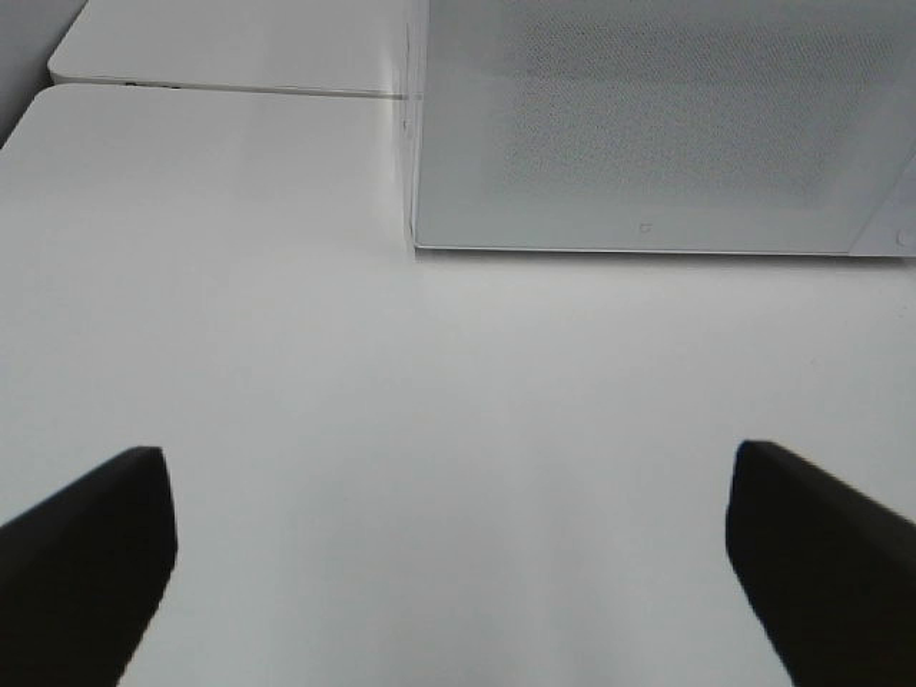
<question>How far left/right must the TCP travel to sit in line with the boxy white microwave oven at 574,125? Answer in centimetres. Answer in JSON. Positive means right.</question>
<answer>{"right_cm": 8.0}</answer>
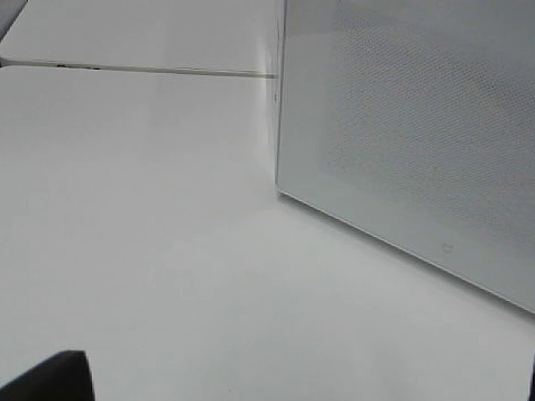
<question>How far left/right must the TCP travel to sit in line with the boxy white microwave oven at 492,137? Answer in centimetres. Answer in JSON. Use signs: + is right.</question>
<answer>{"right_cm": 11.9}</answer>
